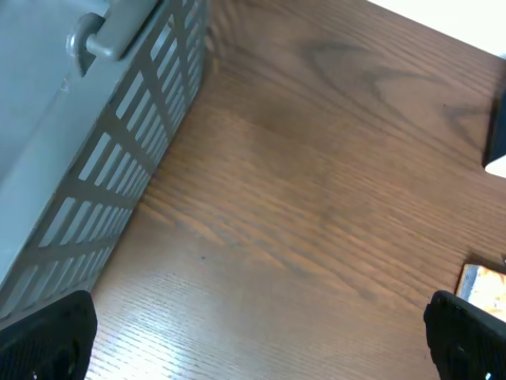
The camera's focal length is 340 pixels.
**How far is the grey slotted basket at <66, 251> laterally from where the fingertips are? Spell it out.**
Left one hundred twelve millimetres.

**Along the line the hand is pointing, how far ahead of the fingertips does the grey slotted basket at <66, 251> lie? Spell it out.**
Ninety-three millimetres.

